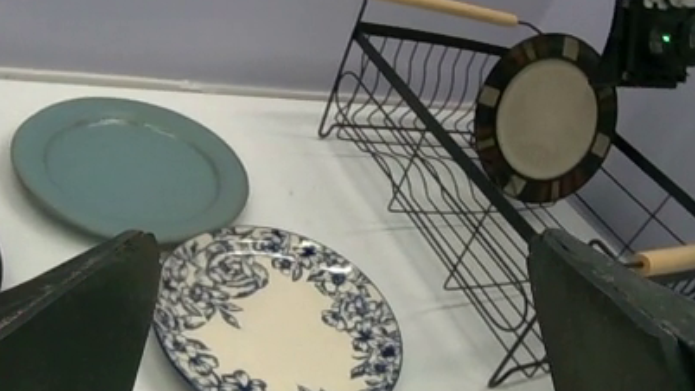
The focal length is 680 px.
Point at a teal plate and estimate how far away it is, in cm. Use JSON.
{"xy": [109, 165], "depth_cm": 64.7}
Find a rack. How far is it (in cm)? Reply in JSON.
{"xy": [405, 87], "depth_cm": 70.2}
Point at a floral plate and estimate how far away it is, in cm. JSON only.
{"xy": [270, 322], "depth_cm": 56.9}
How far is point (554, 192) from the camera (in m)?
0.795
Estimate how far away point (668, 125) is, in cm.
93.3
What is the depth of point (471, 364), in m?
0.633
